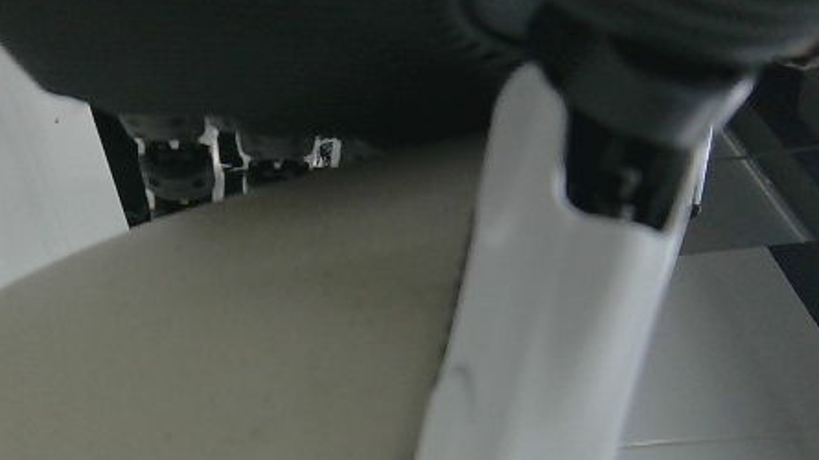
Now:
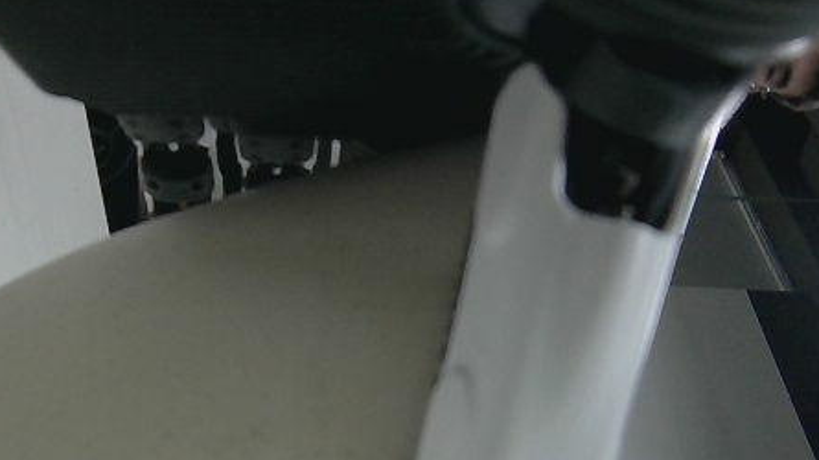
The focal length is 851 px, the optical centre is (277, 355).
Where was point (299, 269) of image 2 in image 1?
moved
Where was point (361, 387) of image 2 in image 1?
moved
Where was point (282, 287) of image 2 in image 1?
moved
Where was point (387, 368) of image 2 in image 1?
moved
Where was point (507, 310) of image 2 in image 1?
moved
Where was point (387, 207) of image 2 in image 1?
moved
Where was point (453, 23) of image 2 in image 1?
on the gripper
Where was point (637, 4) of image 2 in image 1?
on the gripper
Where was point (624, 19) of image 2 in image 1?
on the gripper
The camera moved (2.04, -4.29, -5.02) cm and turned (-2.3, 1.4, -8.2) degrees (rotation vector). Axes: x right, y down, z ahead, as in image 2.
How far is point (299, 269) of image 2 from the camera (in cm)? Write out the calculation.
Match in image 1: it moved, so can't triangulate
Estimated depth ~ 11.8 cm
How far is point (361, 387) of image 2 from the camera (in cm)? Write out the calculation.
Match in image 1: it moved, so can't triangulate
Estimated depth ~ 11.2 cm
